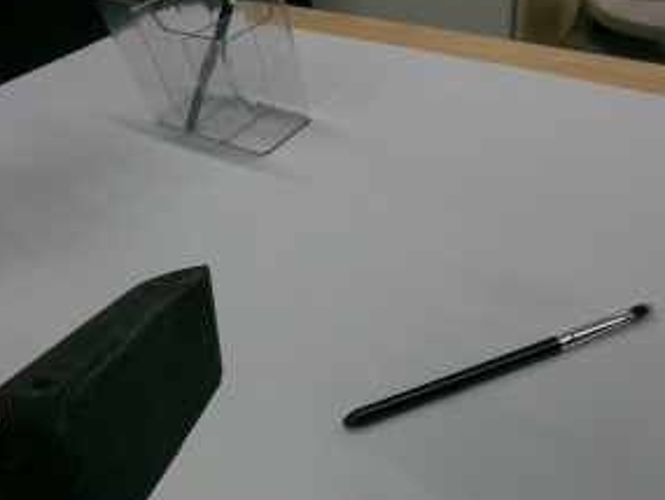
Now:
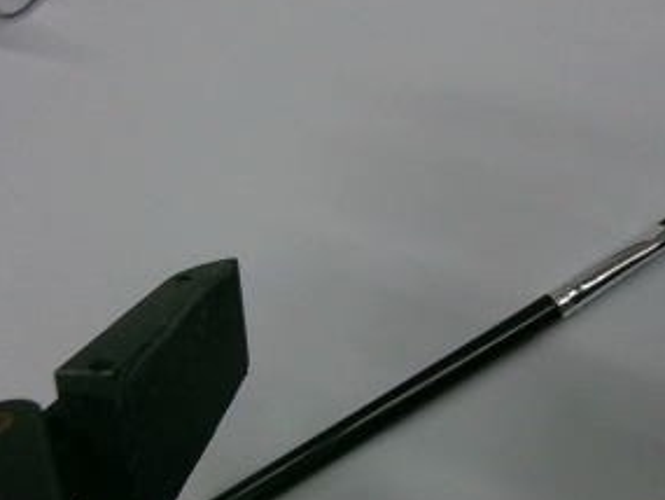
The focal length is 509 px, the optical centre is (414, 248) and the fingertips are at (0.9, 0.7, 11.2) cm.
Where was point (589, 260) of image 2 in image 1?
[581, 322]
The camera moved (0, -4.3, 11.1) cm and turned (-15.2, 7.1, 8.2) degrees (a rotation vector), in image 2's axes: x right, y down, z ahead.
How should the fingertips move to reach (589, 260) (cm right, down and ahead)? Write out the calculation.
In image 1: (581, 322)
Lens distortion: small
With the camera's turn undone = (581, 322) rotated by (15.2, -7.1, -8.2) degrees = (513, 167)
Shift in y = 167 - 260 = -93 px
Pixels from centre = 167 - 248 = -81 px
Depth = (focal length * move down - pixels from centre * move ahead) / shift = (509 * (-4.3) - (-81) * 11.1) / (-93) = (-2188.7 - (-899.1)) / (-93) = -1289.6 / (-93) = 13.9 cm
Right of the camera = (x - centre x) * depth / focal length = (589 - 414) * 13.9 / 509 = 4.8 cm
Down from the camera = (y - centre y) * depth / focal length = (260 - 248) * 13.9 / 509 = 0.3 cm
Offset = (right, down, depth) - fingertips = (4.8, 0.3, 13.9) - (0.9, 0.7, 11.2) = (3.9, -0.4, 2.7) cm
Would the fingertips close on that exact spot? no
